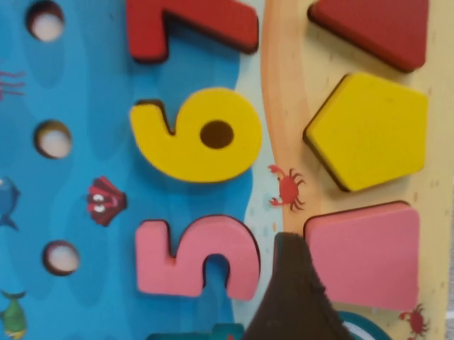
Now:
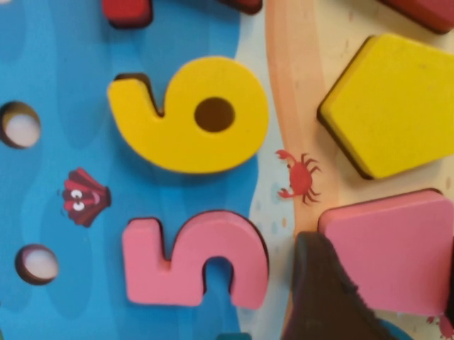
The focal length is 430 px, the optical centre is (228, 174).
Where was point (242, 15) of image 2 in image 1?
[241, 55]
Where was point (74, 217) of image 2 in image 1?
[95, 218]
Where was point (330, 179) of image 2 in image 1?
[313, 191]
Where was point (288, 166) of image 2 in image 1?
[278, 178]
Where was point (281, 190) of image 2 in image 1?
[272, 199]
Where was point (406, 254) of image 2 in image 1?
[376, 257]
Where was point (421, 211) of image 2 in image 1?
[388, 220]
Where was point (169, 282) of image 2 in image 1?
[174, 275]
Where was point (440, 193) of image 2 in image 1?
[408, 205]
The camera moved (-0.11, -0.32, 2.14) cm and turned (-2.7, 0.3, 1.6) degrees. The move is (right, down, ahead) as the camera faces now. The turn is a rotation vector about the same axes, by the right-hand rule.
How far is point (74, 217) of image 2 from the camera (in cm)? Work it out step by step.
Same point in image 1: (95, 218)
Lens distortion: small
Without the rotation = (95, 218) rotated by (2.7, -0.3, -1.6) degrees = (94, 201)
Disparity in x = 94 - 74 = 20 px
Pixels from centre = 94 - 228 = -134 px
Depth = (focal length * move right - pixels from centre * move ahead) / disparity = (430 * (-0.11) - (-134) * 2.14) / 20 = (-47.3 - (-286.76)) / 20 = 239.46 / 20 = 12.0 cm
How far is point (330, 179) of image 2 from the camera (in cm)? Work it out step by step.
Same point in image 1: (313, 191)
Lens distortion: small
Without the rotation = (313, 191) rotated by (2.7, -0.3, -1.6) degrees = (311, 168)
Disparity in x = 311 - 330 = -19 px
Pixels from centre = 311 - 228 = 83 px
Depth = (focal length * move right - pixels from centre * move ahead) / disparity = (430 * (-0.11) - 83 * 2.14) / (-19) = (-47.3 - 177.62) / (-19) = -224.92 / (-19) = 11.8 cm
